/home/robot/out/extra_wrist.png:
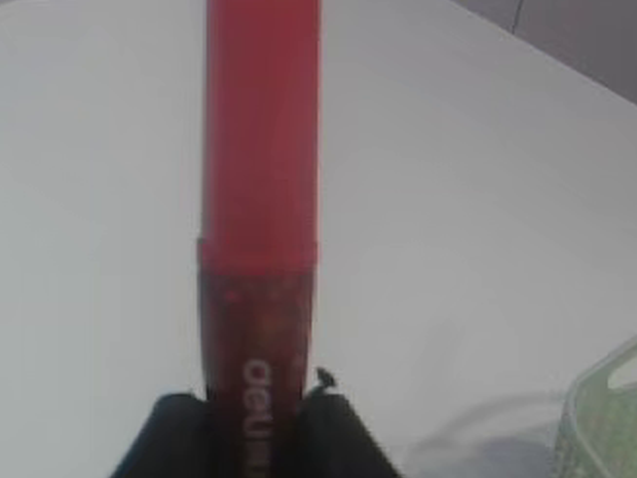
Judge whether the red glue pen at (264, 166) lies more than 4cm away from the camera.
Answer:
Yes.
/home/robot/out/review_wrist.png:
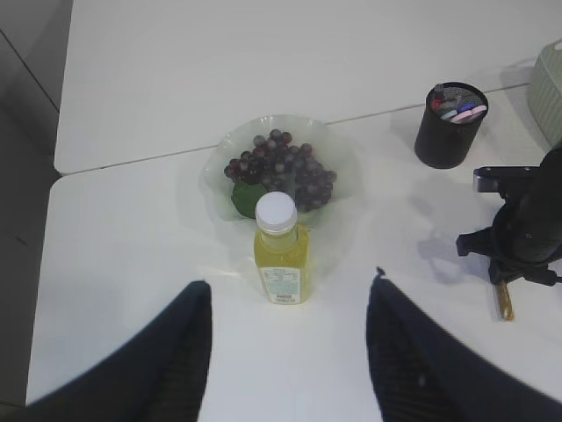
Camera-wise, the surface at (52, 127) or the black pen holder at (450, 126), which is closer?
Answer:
black pen holder at (450, 126)
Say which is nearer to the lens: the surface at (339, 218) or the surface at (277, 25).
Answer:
surface at (339, 218)
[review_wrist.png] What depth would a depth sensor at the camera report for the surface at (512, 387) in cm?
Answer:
7.1
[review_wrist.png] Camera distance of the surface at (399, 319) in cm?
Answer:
9.4
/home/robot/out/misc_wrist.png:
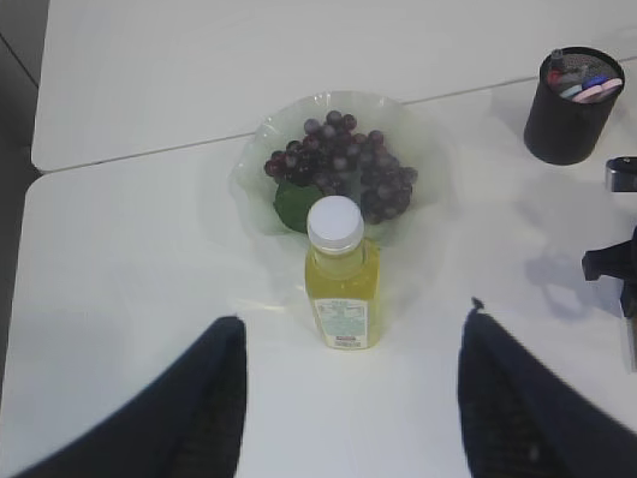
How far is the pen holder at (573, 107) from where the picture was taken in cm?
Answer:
57.3
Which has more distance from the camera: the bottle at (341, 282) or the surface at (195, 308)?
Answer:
surface at (195, 308)
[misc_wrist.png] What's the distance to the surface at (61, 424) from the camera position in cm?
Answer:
58.2
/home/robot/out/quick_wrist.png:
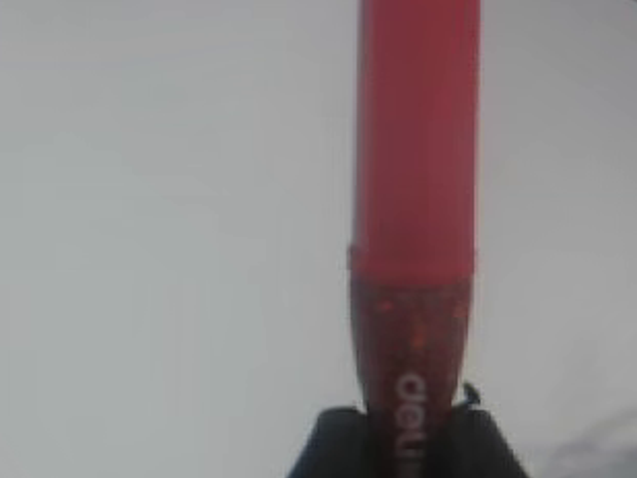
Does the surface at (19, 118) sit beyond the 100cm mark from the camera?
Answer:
No.
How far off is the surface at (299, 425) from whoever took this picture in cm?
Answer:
40.3
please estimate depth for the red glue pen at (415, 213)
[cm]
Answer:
10.0
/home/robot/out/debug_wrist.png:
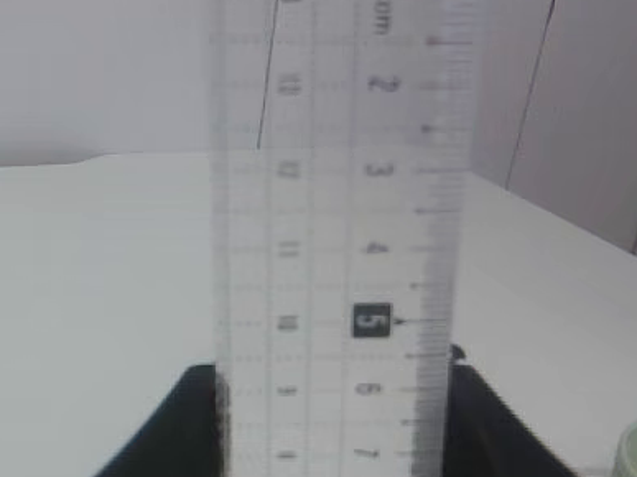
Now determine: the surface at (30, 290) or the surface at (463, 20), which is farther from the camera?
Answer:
surface at (30, 290)
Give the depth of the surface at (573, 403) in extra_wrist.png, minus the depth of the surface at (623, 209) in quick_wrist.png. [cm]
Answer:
-24.4
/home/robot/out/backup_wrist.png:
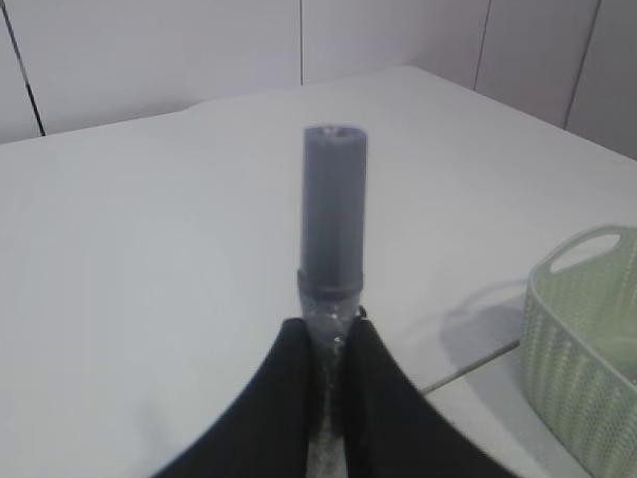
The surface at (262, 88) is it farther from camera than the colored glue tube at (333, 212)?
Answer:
Yes.
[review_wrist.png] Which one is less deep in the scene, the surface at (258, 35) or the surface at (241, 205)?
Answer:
surface at (241, 205)
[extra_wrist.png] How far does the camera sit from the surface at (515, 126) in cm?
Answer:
70.2
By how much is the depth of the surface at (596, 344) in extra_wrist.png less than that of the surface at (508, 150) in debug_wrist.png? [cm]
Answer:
58.7
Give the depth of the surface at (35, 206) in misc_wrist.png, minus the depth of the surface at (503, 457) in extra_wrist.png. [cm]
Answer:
28.4
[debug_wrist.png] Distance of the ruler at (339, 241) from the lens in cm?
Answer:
10.3
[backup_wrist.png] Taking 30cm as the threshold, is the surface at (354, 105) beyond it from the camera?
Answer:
Yes.
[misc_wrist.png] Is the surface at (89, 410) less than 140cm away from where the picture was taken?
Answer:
Yes.
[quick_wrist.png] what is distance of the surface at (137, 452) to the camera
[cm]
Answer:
38.4
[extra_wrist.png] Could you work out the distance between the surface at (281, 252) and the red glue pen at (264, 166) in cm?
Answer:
1.0
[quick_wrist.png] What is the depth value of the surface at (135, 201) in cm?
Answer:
52.1
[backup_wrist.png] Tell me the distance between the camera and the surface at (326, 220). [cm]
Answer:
10.0
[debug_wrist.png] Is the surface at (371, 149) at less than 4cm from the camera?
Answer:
No.
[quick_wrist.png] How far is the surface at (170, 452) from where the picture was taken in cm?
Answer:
38.5
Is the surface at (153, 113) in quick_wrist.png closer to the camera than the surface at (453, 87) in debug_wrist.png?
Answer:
No.
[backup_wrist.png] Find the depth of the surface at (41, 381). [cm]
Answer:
36.4
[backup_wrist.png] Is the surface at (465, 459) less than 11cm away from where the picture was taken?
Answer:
Yes.
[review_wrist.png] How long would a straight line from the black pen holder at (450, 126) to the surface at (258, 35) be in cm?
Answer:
45.9
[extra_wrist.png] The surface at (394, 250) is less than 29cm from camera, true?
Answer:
No.
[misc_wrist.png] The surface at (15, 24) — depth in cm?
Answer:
122.2
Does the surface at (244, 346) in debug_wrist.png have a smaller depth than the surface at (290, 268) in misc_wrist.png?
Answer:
Yes.
